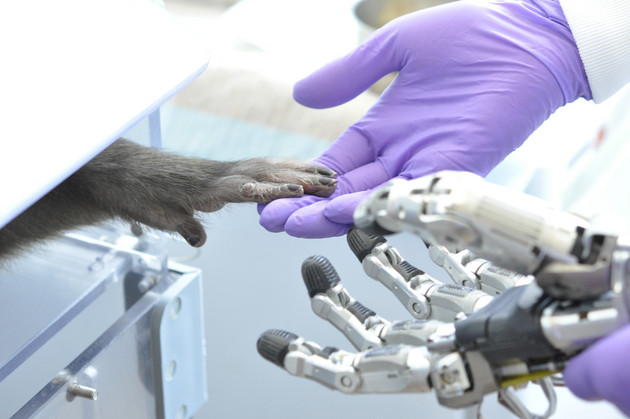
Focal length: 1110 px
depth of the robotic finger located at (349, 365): 60.6 cm.
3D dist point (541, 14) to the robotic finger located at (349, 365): 37.2 cm.
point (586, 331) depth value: 54.7 cm.
